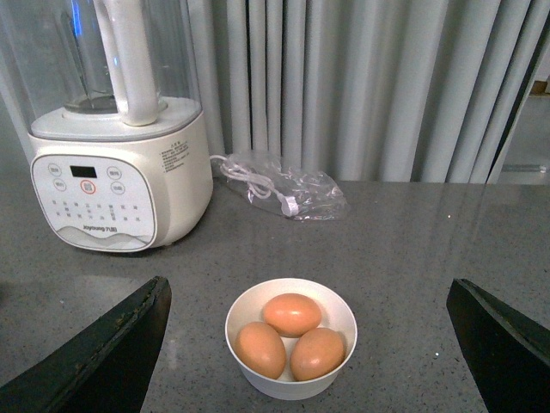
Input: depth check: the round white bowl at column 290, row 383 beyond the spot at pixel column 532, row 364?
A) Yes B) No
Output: A
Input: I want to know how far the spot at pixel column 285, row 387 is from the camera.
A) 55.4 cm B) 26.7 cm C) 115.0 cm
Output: B
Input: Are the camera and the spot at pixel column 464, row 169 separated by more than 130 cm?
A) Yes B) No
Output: B
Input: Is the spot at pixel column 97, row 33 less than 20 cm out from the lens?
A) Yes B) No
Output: B
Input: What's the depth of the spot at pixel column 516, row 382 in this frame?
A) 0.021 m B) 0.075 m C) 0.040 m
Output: B
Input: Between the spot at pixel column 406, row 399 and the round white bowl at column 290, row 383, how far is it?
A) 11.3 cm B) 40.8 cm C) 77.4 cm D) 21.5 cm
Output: A
